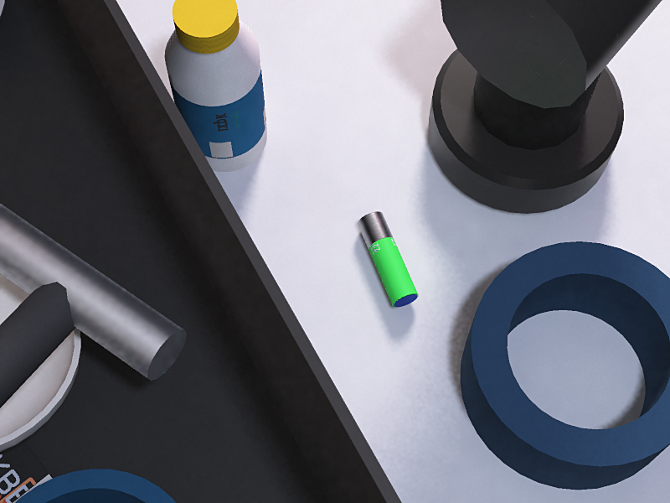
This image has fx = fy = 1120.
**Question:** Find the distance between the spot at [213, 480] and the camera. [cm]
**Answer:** about 53.7 centimeters

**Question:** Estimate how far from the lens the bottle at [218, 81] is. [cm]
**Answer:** about 53.3 centimeters

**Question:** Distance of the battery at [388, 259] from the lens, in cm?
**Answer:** about 57.3 centimeters

